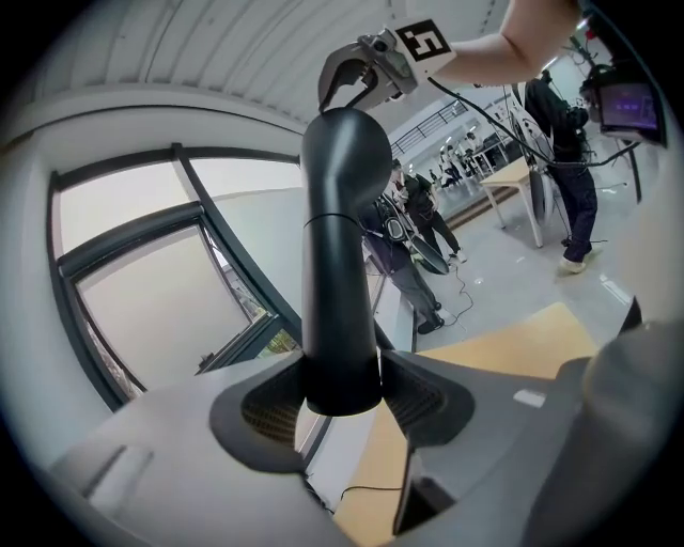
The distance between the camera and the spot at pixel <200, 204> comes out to 75.0 centimeters.
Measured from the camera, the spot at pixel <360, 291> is 11.1 centimeters away.
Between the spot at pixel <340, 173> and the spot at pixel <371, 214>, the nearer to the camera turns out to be the spot at pixel <340, 173>.
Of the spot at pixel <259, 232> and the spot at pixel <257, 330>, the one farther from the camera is the spot at pixel <259, 232>.
